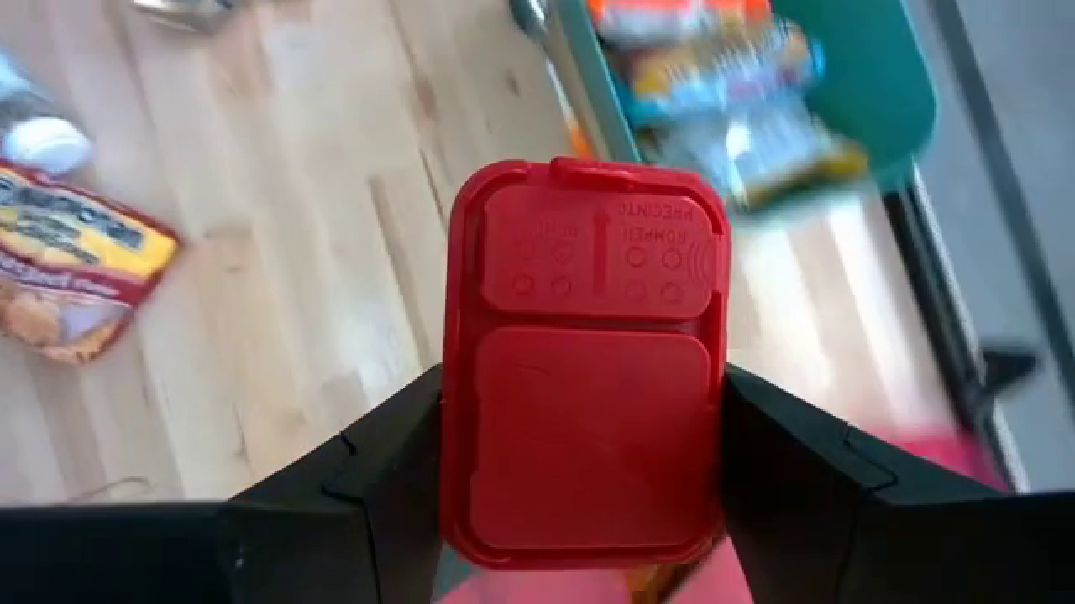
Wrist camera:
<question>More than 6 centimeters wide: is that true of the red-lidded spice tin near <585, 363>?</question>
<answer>no</answer>
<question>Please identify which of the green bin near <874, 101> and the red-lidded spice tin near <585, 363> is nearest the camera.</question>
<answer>the red-lidded spice tin</answer>
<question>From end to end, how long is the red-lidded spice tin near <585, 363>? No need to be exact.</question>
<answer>roughly 6 centimeters</answer>
